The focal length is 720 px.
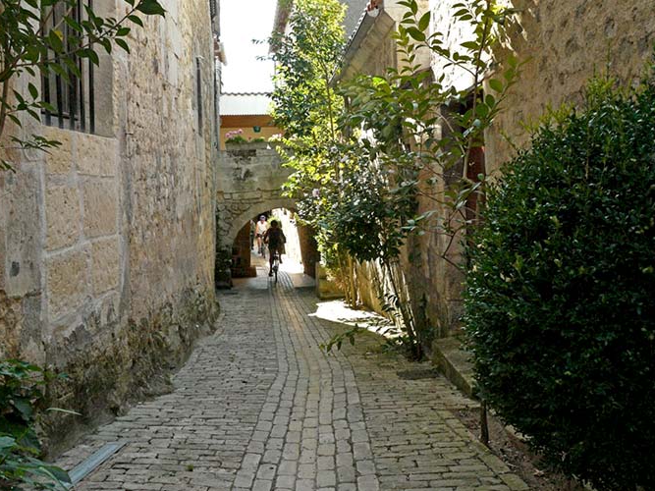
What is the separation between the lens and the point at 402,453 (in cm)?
427

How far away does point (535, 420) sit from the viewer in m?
2.71

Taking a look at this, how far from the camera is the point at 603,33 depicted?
12.5 ft

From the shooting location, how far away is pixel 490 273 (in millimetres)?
2949

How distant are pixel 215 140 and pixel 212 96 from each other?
449 cm

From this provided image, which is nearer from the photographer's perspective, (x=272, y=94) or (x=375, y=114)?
(x=375, y=114)

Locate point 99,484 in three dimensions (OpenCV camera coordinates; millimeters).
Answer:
(-1138, 1194, 3575)

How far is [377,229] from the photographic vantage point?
25.7 feet

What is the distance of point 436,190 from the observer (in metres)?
7.43

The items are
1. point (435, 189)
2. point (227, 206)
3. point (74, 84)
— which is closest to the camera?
point (74, 84)

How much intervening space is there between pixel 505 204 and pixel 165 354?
4.53 m

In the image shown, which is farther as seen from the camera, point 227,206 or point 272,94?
point 227,206

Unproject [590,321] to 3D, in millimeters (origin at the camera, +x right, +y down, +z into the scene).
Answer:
(880, 254, 2413)

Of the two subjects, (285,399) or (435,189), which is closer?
(285,399)

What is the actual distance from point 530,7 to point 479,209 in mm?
1435

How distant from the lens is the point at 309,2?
14270 mm

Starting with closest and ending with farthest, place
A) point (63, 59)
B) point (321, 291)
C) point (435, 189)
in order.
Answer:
1. point (63, 59)
2. point (435, 189)
3. point (321, 291)

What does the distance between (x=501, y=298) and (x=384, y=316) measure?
8000mm

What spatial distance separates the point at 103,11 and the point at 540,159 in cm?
380

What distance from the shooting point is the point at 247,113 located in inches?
1303

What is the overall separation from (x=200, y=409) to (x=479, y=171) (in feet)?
11.7

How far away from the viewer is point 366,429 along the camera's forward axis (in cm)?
484

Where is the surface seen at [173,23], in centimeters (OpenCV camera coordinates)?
(-169, -244, 786)
